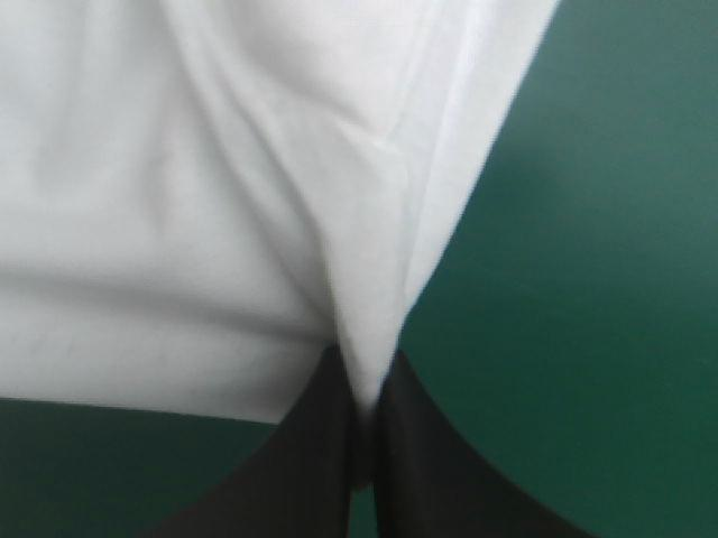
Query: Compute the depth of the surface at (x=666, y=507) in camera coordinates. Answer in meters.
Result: approximately 0.177 m
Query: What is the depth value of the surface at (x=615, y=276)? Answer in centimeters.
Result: approximately 13.7 cm
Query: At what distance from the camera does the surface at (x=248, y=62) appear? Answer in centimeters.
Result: approximately 11.1 cm
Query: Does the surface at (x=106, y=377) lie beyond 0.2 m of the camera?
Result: no
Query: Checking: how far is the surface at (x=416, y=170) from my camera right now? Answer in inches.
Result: approximately 4.7 in
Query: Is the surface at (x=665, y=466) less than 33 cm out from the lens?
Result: yes
